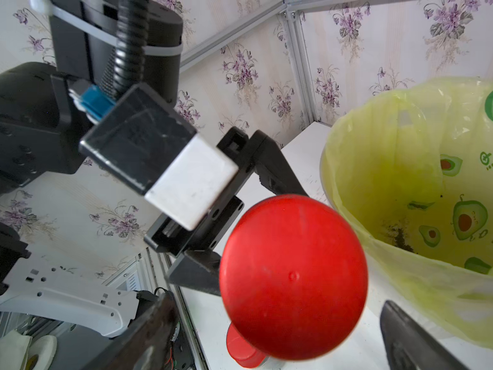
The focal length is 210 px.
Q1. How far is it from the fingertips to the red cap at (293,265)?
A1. about 2 centimetres

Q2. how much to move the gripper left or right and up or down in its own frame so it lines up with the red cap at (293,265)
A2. 1 centimetre right, 2 centimetres up

